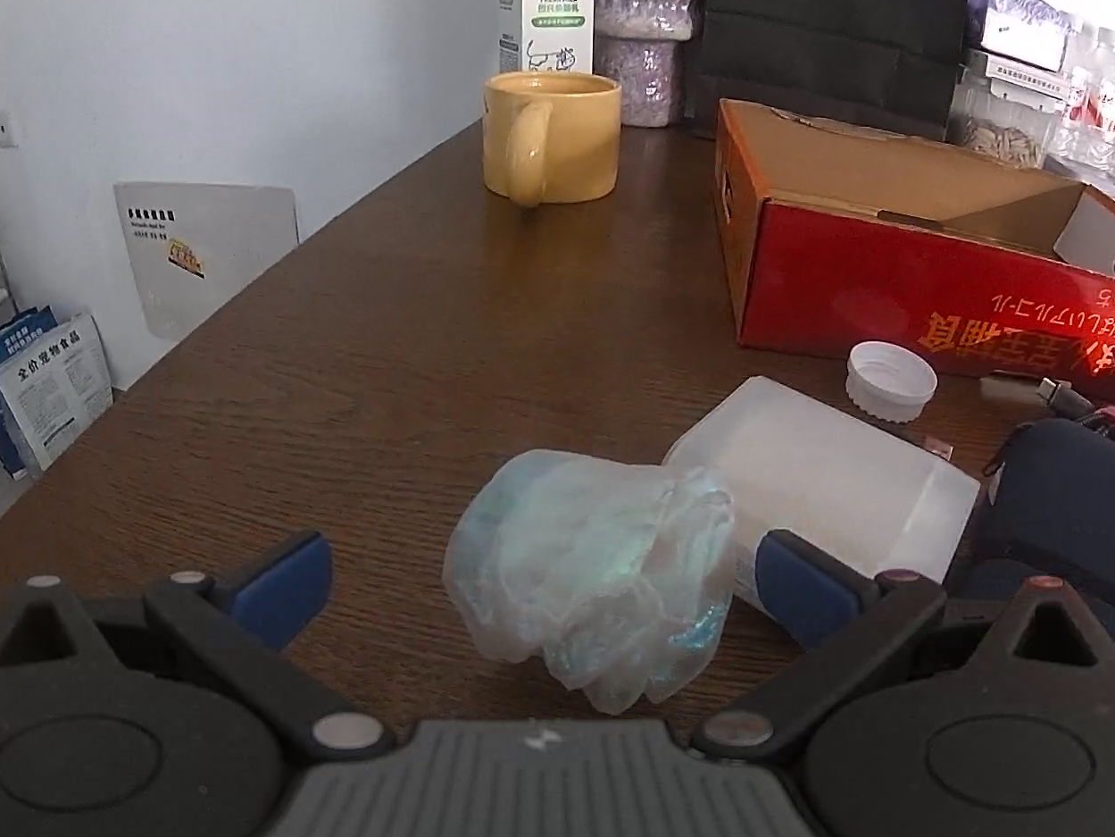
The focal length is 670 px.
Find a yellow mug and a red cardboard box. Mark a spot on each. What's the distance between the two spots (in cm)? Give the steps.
Yellow mug: pixel (551, 124), depth ≈ 39.9 cm
Red cardboard box: pixel (853, 233), depth ≈ 25.0 cm
Offset in the image plane ≈ 15.8 cm
Depth offset = 39.9 - 25.0 = 14.9 cm
Distance = √(offset in the image plane² + depth offset²) = √(15.8² + 14.9²) = 21.7 cm
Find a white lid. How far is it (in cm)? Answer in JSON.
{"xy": [894, 370], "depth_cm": 25.6}
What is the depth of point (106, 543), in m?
0.187
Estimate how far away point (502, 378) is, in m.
0.273
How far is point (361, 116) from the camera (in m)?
0.818
